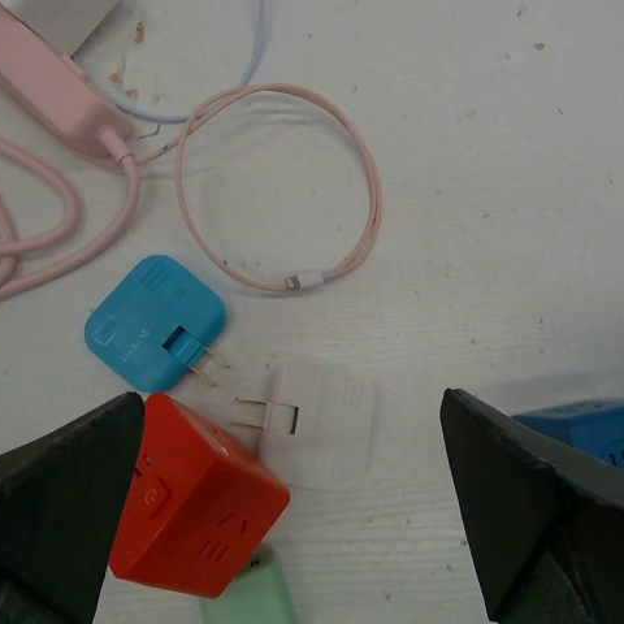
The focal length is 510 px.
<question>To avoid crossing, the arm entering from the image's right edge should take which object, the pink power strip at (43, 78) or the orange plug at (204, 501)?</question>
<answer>The orange plug</answer>
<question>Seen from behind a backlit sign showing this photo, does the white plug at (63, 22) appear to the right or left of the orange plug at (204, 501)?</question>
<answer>Right</answer>
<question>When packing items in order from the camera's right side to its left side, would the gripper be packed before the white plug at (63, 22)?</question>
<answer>Yes</answer>
